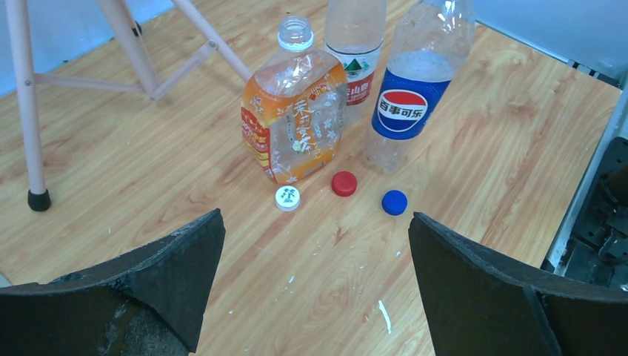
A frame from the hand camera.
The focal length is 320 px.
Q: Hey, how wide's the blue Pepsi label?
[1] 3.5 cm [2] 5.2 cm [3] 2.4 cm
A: 2
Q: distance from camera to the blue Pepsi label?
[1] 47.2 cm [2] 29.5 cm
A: 2
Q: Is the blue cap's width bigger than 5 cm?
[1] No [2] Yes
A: 1
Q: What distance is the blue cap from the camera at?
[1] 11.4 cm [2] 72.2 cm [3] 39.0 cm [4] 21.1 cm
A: 3
